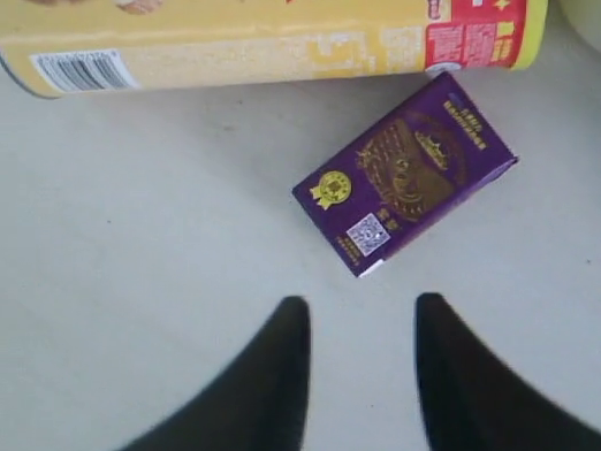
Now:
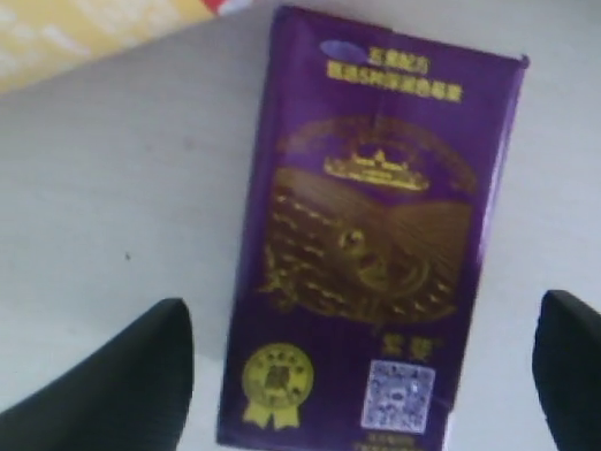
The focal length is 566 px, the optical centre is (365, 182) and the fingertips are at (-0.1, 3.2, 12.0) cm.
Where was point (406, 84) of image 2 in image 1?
[468, 129]
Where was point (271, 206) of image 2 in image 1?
[386, 127]
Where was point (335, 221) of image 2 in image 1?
[402, 153]
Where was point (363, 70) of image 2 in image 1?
[456, 113]
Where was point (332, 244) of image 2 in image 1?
[394, 159]
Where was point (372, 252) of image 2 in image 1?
[406, 175]
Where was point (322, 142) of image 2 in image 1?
[422, 123]
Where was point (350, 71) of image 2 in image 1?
[452, 110]
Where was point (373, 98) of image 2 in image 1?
[452, 124]
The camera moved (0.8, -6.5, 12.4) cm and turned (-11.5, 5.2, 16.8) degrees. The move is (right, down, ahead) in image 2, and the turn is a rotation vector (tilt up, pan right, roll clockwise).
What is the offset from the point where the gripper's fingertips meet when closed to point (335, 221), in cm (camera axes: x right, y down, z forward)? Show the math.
Match in image 1: (402, 153)
Lens distortion: small
Without the rotation = (402, 153) rotated by (11.5, -5.2, -16.8) degrees = (324, 36)
Shift in y = 36 − 221 = -185 px
Pixels from centre = 36 − 182 = -146 px
Depth = (focal length × move down − pixels from centre × move ahead) ÷ shift = (566 × (-6.5) − (-146) × 12.4) ÷ (-185) = (-3679 − (-1810.4)) ÷ (-185) = -1868.6 ÷ (-185) = 10.1 cm
Right of the camera = (x − centre x) × depth ÷ focal length = (335 − 365) × 10.1 ÷ 566 = -0.5 cm
Down from the camera = (y − centre y) × depth ÷ focal length = (221 − 182) × 10.1 ÷ 566 = 0.7 cm
From the fingertips = (right, down, depth) − fingertips = (-0.5, 0.7, 10.1) − (-0.1, 3.2, 12.0) = (-0.4, -2.5, -1.9) cm
If I closed now, would that point be between the fingertips? no
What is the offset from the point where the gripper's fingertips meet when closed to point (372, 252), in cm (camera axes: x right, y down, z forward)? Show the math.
Match in image 1: (406, 175)
Lens distortion: small
Without the rotation = (406, 175) rotated by (11.5, -5.2, -16.8) degrees = (335, 57)
Shift in y = 57 − 252 = -195 px
Pixels from centre = 57 − 182 = -125 px
Depth = (focal length × move down − pixels from centre × move ahead) ÷ shift = (566 × (-6.5) − (-125) × 12.4) ÷ (-195) = (-3679 − (-1550)) ÷ (-195) = -2129 ÷ (-195) = 10.9 cm
Right of the camera = (x − centre x) × depth ÷ focal length = (372 − 365) × 10.9 ÷ 566 = 0.1 cm
Down from the camera = (y − centre y) × depth ÷ focal length = (252 − 182) × 10.9 ÷ 566 = 1.3 cm
From the fingertips = (right, down, depth) − fingertips = (0.1, 1.3, 10.9) − (-0.1, 3.2, 12.0) = (0.2, -1.9, -1.1) cm
If I closed now, would that point be between the fingertips? no
